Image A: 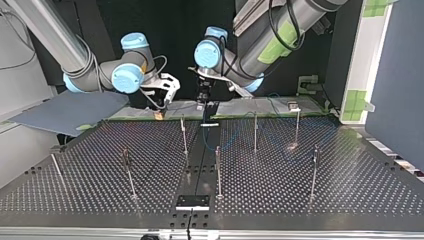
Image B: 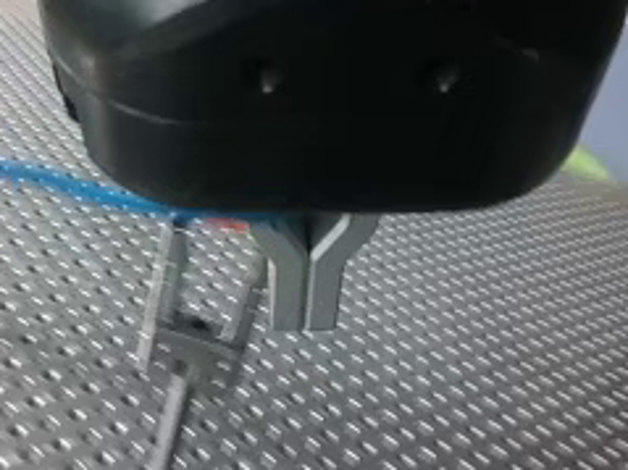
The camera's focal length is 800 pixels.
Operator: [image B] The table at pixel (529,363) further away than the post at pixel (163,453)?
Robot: Yes.
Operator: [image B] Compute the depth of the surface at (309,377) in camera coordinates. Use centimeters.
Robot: The camera is separated from the surface at (309,377) by 44.1cm.
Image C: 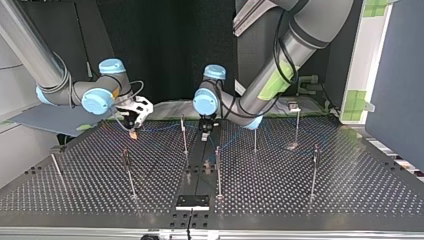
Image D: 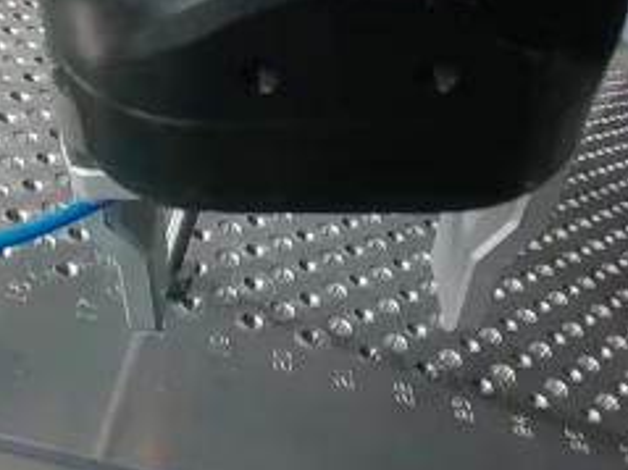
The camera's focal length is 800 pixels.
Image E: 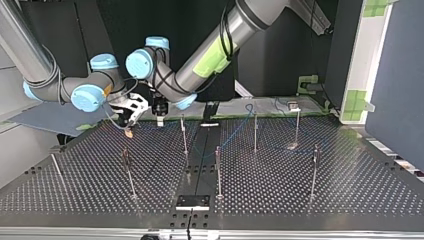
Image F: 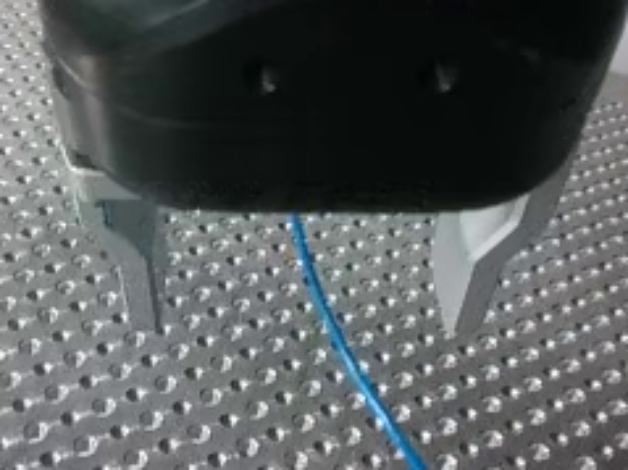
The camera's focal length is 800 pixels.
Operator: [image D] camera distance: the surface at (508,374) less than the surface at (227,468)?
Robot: No.
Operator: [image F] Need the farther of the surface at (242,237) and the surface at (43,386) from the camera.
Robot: Given the surface at (242,237) and the surface at (43,386), the farther one from the lens is the surface at (242,237).
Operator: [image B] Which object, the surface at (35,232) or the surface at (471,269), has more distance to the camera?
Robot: Checking the surface at (35,232) against the surface at (471,269), the farther from the camera turns out to be the surface at (471,269).
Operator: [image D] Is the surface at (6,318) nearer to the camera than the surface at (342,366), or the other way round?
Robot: Measured from the camera, the closer of the surface at (342,366) and the surface at (6,318) is the surface at (6,318).
